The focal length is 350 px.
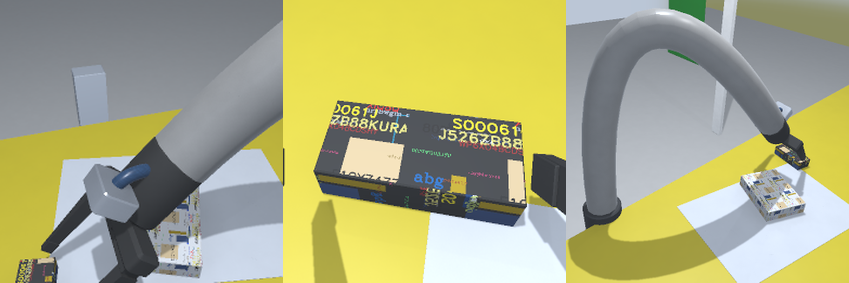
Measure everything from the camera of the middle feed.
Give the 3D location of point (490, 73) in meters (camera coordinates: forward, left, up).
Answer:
(0.258, -0.047, 0.050)

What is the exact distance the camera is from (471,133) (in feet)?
0.636

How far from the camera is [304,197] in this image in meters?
0.199

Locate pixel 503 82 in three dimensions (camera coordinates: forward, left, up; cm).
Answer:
(25.4, -5.4, 4.2)

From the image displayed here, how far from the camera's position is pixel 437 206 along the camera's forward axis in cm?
19.1

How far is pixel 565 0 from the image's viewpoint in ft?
1.006

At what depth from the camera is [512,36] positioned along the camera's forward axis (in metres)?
0.280

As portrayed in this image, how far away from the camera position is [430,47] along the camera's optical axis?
271 mm

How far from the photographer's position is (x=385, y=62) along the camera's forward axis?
0.853ft

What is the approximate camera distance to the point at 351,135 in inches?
7.45

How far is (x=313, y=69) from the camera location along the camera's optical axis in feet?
0.829
